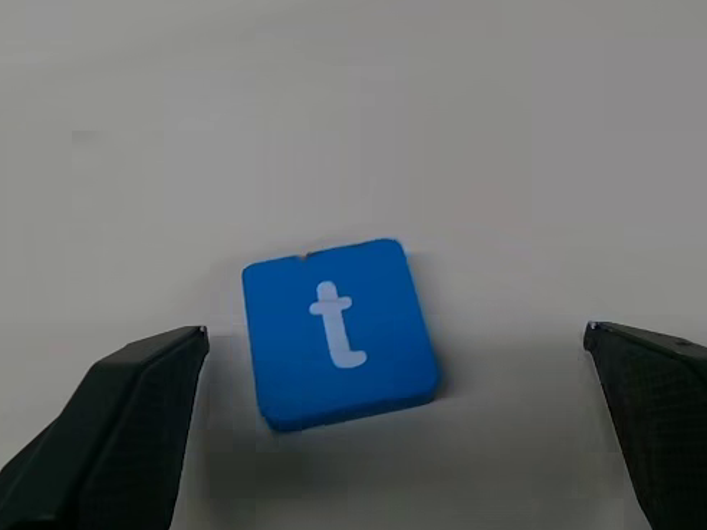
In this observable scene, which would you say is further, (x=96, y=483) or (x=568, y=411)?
(x=568, y=411)

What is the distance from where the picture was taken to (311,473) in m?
0.103

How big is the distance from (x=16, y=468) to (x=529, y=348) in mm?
92

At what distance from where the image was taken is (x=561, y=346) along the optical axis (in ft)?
0.378

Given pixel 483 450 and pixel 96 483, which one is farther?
pixel 483 450

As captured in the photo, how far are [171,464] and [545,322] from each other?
0.079 meters

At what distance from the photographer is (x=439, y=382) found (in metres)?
0.104

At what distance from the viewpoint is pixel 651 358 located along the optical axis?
83mm

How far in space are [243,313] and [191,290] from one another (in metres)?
0.012

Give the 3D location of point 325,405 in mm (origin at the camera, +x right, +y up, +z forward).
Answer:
(-5, -25, 100)

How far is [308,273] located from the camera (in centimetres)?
11.3

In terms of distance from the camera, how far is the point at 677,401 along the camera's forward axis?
0.076m

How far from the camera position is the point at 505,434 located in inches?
4.16

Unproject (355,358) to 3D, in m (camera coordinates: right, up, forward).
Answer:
(0.000, -0.017, 0.104)

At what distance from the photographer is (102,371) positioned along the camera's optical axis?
7.3cm

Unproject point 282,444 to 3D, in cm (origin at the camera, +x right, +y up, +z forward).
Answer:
(-1.4, -3.4, 10.6)

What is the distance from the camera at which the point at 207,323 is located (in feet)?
0.386

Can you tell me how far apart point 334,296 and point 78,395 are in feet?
0.174

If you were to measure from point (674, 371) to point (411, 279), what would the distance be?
0.162ft
